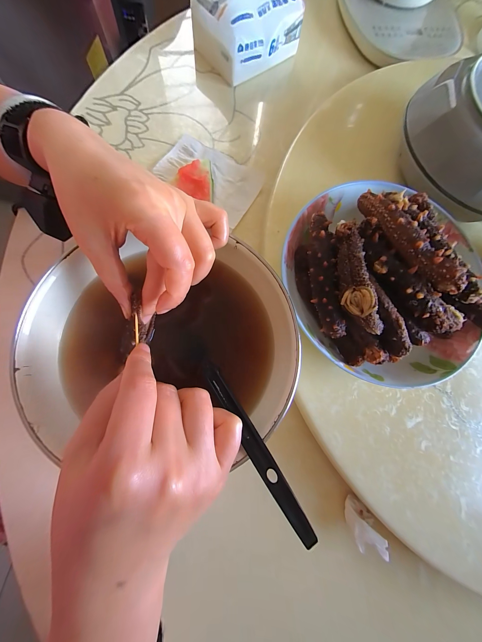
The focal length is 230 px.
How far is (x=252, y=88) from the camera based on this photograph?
0.343 meters

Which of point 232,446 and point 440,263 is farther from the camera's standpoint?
point 440,263

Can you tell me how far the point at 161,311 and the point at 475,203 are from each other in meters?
0.316

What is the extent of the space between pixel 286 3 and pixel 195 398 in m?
0.502

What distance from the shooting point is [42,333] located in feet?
0.564

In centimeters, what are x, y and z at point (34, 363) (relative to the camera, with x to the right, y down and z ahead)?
(-15.1, 3.1, 16.5)

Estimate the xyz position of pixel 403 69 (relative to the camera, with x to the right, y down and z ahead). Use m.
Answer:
(0.226, -0.351, 0.314)

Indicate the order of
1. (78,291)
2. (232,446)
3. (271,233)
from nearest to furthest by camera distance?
(232,446), (78,291), (271,233)

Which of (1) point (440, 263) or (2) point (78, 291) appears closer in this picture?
(1) point (440, 263)

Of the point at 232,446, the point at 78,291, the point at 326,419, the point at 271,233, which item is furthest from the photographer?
the point at 271,233

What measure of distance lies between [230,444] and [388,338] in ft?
0.480

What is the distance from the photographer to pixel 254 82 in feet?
1.114

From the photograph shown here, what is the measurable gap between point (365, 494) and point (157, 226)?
275 millimetres

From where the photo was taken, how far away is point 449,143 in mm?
218

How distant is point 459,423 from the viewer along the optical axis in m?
0.224

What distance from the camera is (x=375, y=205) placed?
0.189 m

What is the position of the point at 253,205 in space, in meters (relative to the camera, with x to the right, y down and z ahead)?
(0.016, -0.150, 0.293)

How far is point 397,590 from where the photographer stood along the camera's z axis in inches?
8.61

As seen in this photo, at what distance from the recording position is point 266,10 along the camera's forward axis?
0.961 ft

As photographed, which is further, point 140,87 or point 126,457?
point 140,87

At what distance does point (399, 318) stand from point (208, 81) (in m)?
0.424

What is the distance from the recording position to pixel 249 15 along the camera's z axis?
11.26 inches
